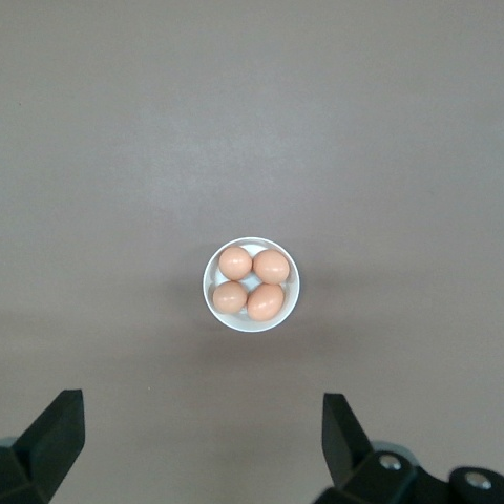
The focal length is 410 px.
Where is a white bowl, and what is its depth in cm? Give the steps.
Position in the image: (238, 320)
Endpoints: (203, 285), (299, 285)
Apparent span = 299 - 203 = 96 px
Physical span: about 12.1 cm
Distance = focal length * physical span / apparent span = 410 * 12.1 / 96 = 51.7 cm
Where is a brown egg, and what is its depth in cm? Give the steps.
Position in the image: (267, 298)
Endpoints: (265, 284), (265, 320)
Apparent span = 320 - 284 = 36 px
Physical span: about 4.6 cm
Distance = focal length * physical span / apparent span = 410 * 4.6 / 36 = 52.4 cm
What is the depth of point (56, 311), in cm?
55.7
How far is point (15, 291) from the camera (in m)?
0.555
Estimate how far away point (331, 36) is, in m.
0.514
